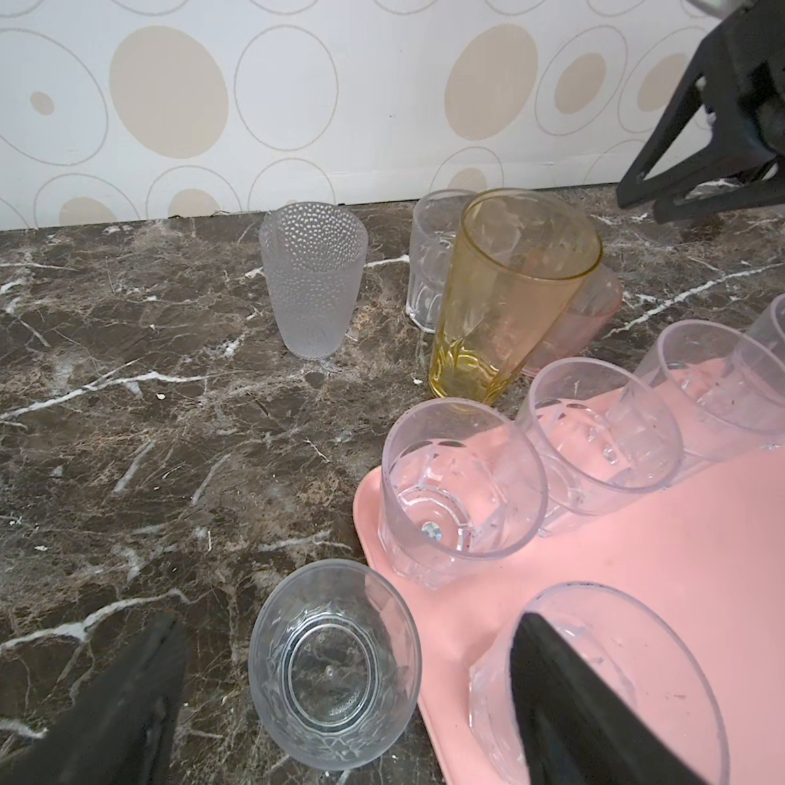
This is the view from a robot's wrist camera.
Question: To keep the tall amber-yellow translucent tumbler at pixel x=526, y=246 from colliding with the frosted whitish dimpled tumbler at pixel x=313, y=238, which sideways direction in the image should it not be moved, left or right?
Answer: left

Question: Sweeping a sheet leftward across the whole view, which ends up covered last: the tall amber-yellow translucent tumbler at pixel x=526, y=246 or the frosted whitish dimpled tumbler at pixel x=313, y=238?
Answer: the frosted whitish dimpled tumbler

